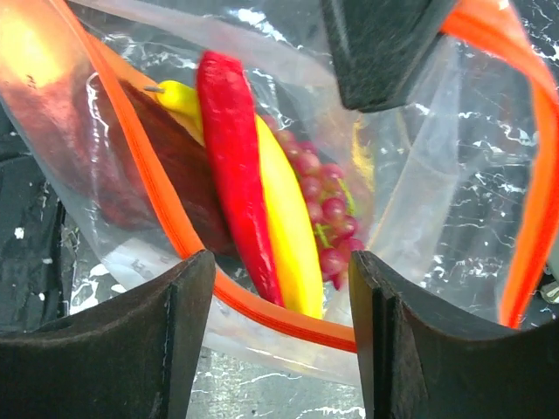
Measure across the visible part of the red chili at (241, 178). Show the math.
Real span ≈ 2.6 cm
Endpoints: (215, 183), (260, 176)
Span in pixels = √((260 − 215)² + (183 − 176)²) = 46 px
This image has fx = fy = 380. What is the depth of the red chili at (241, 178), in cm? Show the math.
Depth = focal length × real span / span in pixels = 380 × 2.6 / 46 = 21.5 cm
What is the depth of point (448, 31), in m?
0.084
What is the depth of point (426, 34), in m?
0.082
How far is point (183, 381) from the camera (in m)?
0.109
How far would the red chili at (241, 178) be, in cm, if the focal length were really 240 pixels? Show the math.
Depth = focal length × real span / span in pixels = 240 × 2.6 / 46 = 13.6 cm
